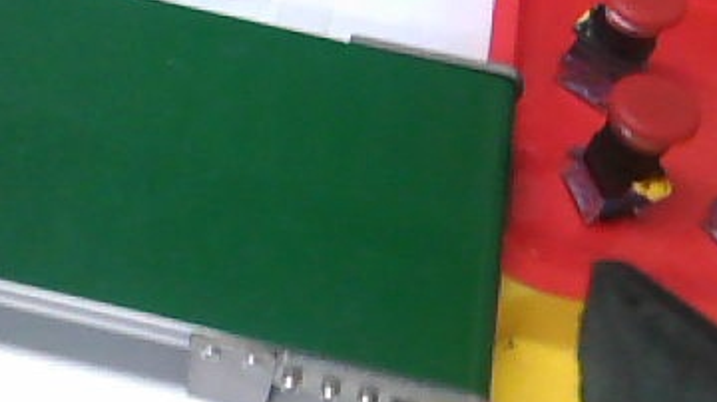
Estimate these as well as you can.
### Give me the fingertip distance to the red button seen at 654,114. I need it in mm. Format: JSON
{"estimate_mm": 341}

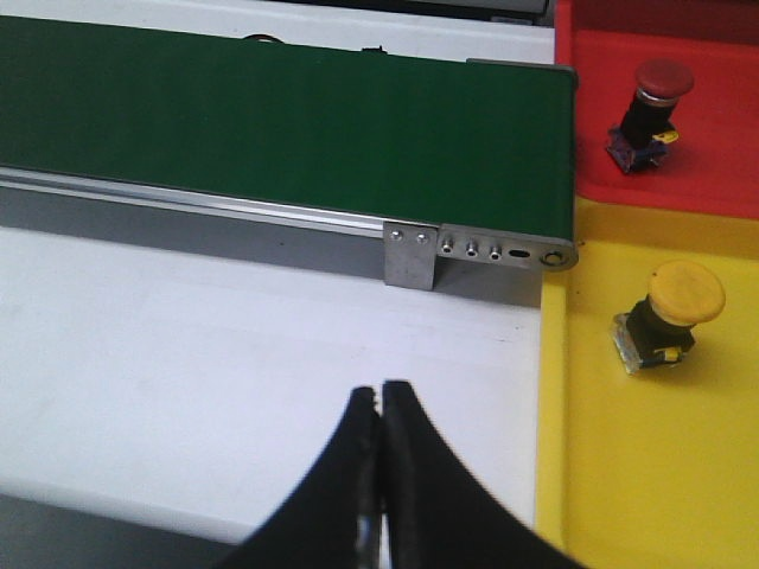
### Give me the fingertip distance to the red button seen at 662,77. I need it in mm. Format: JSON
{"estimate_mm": 374}

